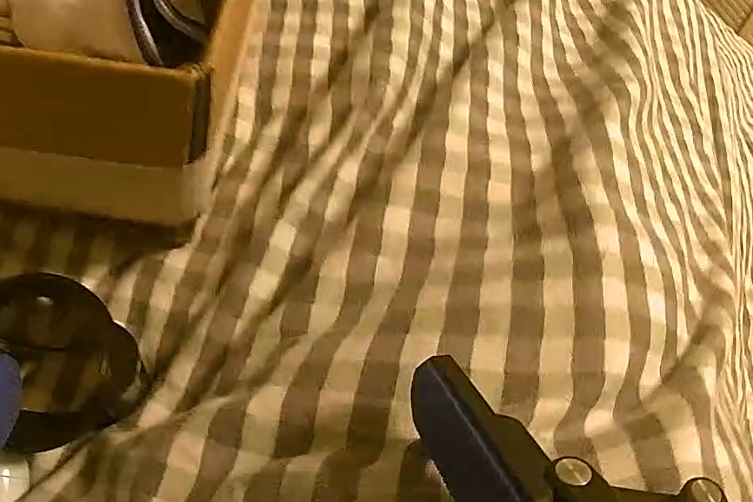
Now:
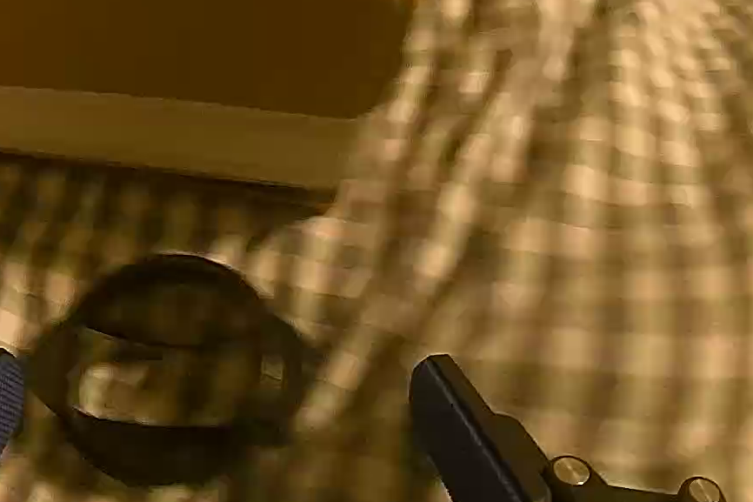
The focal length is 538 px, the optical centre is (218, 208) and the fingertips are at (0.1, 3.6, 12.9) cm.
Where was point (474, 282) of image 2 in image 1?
[291, 302]
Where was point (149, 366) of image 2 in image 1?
[31, 365]
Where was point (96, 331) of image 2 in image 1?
out of view
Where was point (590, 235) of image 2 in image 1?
[394, 263]
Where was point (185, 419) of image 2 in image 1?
[58, 409]
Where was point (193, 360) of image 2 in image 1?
[68, 360]
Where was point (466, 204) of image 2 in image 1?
[292, 238]
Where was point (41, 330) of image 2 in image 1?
out of view
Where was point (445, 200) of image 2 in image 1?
[277, 235]
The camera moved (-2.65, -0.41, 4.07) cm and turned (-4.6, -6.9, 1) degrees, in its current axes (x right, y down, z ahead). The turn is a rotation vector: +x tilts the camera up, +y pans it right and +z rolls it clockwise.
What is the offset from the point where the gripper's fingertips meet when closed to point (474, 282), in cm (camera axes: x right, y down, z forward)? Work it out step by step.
Match in image 1: (291, 302)
Lens distortion: too large to triangulate
Depth ≈ 14.1 cm
Right of the camera ≈ 7.4 cm
Down from the camera ≈ 2.1 cm
Offset = (right, down, depth) − fingertips = (7.4, 2.1, 14.1) − (0.1, 3.6, 12.9) = (7.3, -1.5, 1.2) cm
Between the fingers? no
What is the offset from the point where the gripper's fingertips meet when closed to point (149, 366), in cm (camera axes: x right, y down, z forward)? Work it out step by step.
Match in image 1: (31, 365)
Lens distortion: too large to triangulate
Depth ≈ 17.3 cm
Right of the camera ≈ -2.3 cm
Down from the camera ≈ 5.3 cm
Offset = (right, down, depth) − fingertips = (-2.3, 5.3, 17.3) − (0.1, 3.6, 12.9) = (-2.4, 1.7, 4.4) cm
Between the fingers? no
